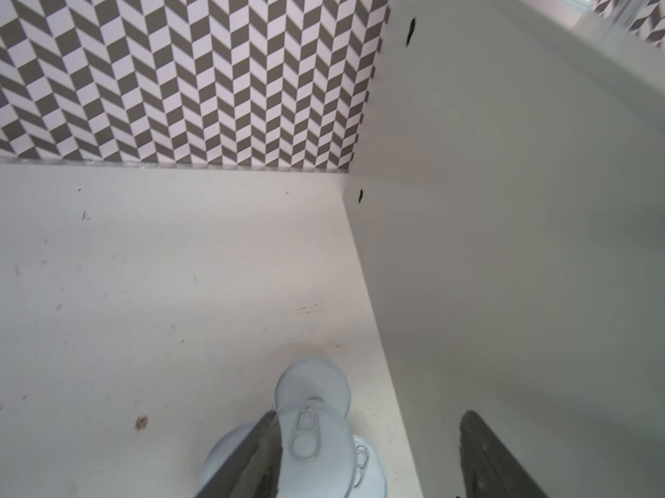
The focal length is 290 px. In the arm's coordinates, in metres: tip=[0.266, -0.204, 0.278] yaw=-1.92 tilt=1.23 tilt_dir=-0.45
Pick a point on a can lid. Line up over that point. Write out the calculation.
Can lid: at (313, 378)
Where the gripper would land: (308, 488)
Gap right in the picture ≈ 0.005 m
Gap up in the picture ≈ 0.092 m
Picture right, in the arm's axes = (cos(yaw), sin(yaw)) = (cos(-1.92), sin(-1.92)) = (-0.342, -0.940)
Picture up, in the arm's axes = (-sin(yaw), cos(yaw)) = (0.940, -0.342)
Move = gap right × picture right + gap up × picture up = 0.005 × (-0.342, -0.940) + 0.092 × (0.940, -0.342) = (0.085, -0.036) m
New position = tip + move = (0.266, -0.204) + (0.085, -0.036) = (0.351, -0.240) m
Distance to move = √(0.085² + (-0.036)²) = 0.092 m
Already lined up (within 0.02 m)? 0.092 ≥ 0.02, so no
